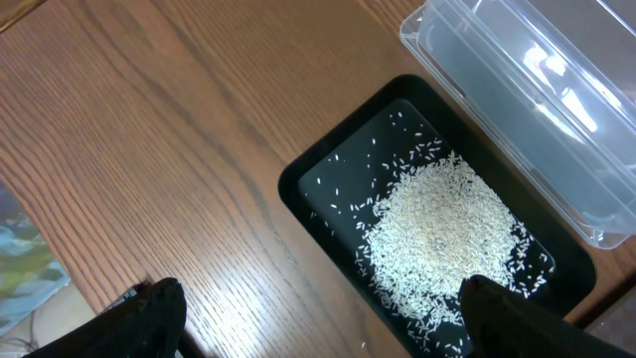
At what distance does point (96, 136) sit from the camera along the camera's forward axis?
0.364m

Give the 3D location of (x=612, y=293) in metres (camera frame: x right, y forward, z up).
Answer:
(0.302, 0.330, -0.118)

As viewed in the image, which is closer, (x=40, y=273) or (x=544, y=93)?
(x=544, y=93)

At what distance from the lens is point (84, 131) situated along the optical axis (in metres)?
0.366

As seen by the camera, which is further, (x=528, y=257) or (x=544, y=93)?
(x=528, y=257)

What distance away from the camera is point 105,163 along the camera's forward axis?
359mm

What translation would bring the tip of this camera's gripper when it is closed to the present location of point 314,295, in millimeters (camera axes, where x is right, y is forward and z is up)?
(-5, 239, -87)

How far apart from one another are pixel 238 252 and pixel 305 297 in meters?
0.085

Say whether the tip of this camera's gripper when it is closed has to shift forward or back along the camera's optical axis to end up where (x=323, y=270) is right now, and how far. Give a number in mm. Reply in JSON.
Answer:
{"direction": "forward", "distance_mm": 242}

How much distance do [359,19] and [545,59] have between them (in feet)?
0.664

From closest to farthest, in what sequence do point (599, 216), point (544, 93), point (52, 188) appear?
point (544, 93)
point (599, 216)
point (52, 188)

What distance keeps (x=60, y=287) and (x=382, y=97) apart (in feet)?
3.676

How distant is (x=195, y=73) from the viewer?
37.3 centimetres

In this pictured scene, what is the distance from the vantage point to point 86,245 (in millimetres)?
347

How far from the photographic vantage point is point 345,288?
0.334m

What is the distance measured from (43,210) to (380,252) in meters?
0.372

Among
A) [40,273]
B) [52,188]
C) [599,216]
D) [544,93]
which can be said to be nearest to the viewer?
[544,93]

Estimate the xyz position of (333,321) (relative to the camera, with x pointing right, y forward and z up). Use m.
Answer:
(0.013, 0.330, -0.146)

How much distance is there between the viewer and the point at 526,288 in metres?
0.329

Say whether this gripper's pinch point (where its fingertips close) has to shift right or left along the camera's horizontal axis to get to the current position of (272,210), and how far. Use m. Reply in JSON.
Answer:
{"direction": "left", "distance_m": 0.050}

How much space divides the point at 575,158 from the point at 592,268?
0.336 feet

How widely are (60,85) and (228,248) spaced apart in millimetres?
279

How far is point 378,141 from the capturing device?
0.353 m

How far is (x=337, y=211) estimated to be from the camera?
1.129 ft

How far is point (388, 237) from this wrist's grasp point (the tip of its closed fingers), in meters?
0.255

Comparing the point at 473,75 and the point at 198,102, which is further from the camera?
the point at 198,102

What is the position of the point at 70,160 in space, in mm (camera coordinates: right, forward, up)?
(-283, 361, 21)
